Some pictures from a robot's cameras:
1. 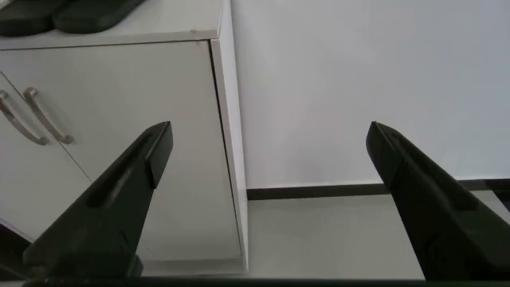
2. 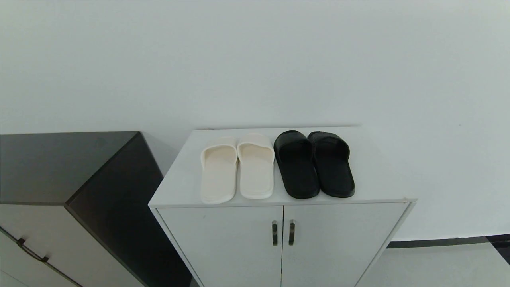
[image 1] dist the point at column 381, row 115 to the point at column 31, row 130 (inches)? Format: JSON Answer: {"estimate_in": 26.5}
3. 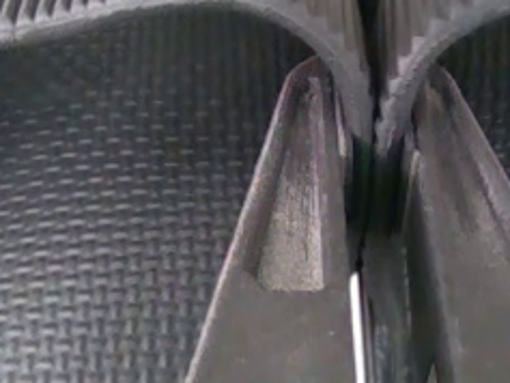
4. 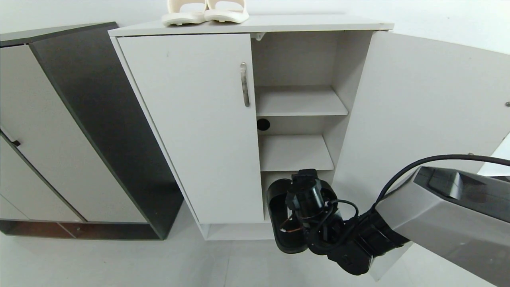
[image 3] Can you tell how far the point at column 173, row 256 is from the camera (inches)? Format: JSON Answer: {"estimate_in": 5.3}
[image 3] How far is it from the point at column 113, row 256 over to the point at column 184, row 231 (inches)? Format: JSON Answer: {"estimate_in": 0.5}
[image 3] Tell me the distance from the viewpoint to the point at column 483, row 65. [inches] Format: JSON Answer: {"estimate_in": 5.5}
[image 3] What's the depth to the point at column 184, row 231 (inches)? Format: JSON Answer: {"estimate_in": 5.4}
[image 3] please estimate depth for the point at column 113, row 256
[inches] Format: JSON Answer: {"estimate_in": 5.3}
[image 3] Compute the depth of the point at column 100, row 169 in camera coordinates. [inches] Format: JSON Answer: {"estimate_in": 5.7}
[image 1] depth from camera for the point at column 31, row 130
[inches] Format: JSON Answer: {"estimate_in": 14.6}
